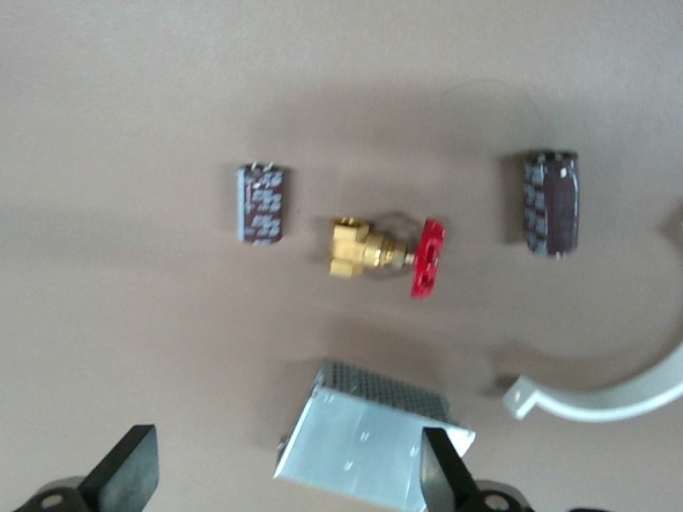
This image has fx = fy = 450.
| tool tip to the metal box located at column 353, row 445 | 19.5 cm. |
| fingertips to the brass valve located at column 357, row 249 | 15.7 cm. |
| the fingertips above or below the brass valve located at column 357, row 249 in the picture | Below. |
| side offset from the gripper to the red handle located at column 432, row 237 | 8.0 cm to the right. |
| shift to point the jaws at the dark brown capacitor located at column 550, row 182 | 15.2 cm to the right / 11.3 cm up. |
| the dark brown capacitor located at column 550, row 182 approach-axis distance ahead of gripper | 11.6 cm. |
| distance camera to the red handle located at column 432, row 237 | 27.1 cm. |
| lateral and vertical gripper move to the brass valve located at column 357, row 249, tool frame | 3.7 cm to the right / 7.2 cm up. |
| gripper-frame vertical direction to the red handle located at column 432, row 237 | Up. |
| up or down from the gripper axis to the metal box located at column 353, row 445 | Down. |
